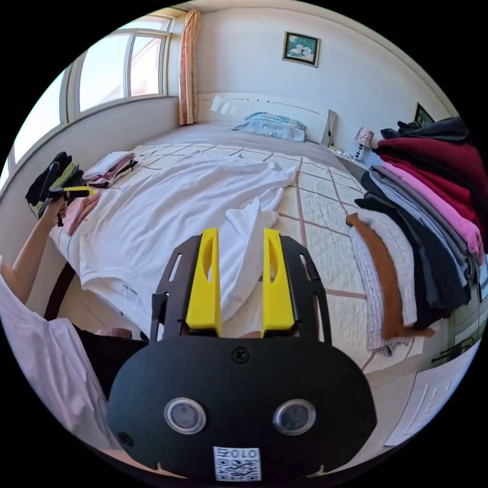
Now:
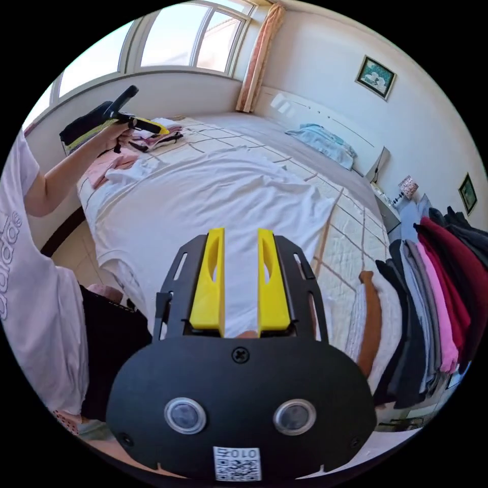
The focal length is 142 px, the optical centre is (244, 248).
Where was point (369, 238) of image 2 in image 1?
[343, 189]
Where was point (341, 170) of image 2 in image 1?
[295, 144]
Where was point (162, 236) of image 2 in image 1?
[143, 247]
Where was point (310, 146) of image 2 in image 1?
[259, 133]
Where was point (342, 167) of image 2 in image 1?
[295, 141]
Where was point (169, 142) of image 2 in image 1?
[126, 171]
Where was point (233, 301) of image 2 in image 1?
[230, 280]
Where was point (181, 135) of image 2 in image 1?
[136, 162]
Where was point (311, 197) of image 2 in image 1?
[274, 171]
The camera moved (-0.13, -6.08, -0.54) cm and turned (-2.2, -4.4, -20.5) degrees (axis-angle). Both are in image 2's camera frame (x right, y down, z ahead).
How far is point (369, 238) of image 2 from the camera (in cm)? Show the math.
Same point in image 1: (343, 189)
Lens distortion: too large to triangulate
Depth ≈ 50.1 cm
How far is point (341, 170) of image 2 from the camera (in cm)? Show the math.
Same point in image 1: (295, 144)
Lens distortion: too large to triangulate
Depth ≈ 98.6 cm
